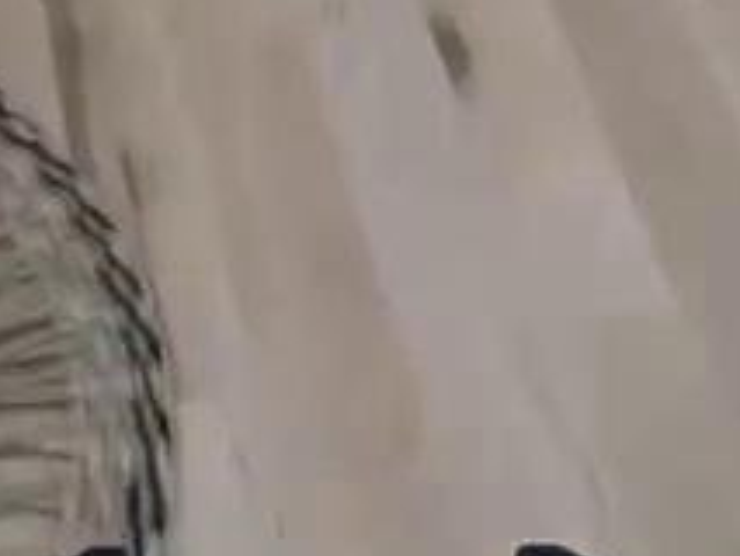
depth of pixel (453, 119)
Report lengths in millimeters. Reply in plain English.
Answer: The distance from the camera to pixel (453, 119) is 393 mm.
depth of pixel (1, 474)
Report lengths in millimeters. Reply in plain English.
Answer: The distance from the camera to pixel (1, 474) is 314 mm.
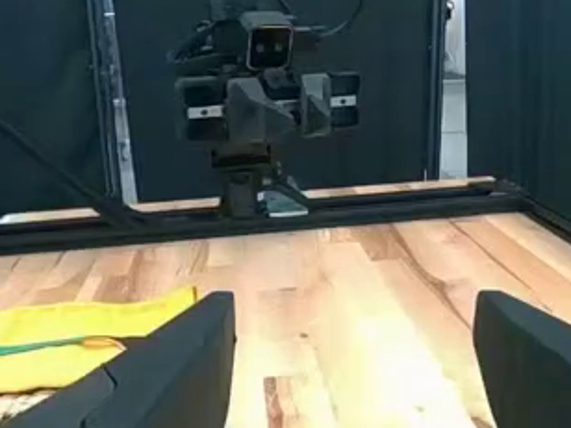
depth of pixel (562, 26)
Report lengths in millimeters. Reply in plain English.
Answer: The distance from the camera to pixel (562, 26) is 1591 mm.
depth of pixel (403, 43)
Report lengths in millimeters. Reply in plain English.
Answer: The distance from the camera to pixel (403, 43) is 1532 mm.
